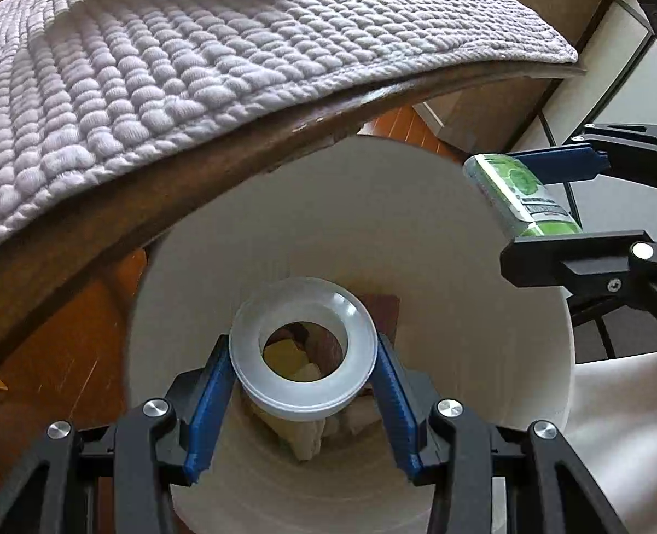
In terms of distance to the camera, which is greater: the surface at x=498, y=445 or the surface at x=524, y=253?
the surface at x=524, y=253
What distance is the surface at x=102, y=126 from the camera at?
8.2 cm
From the camera's point of view, which is nearer: the surface at x=482, y=144 or the surface at x=303, y=80?
the surface at x=303, y=80
Depth of the surface at x=161, y=208 from the viewer?
8.2 cm
What's the z-distance of the surface at x=272, y=147 from the camera?
9.6 cm
How far apart, point to point, are the surface at x=482, y=144 and the surface at x=498, y=445?
153.5 cm
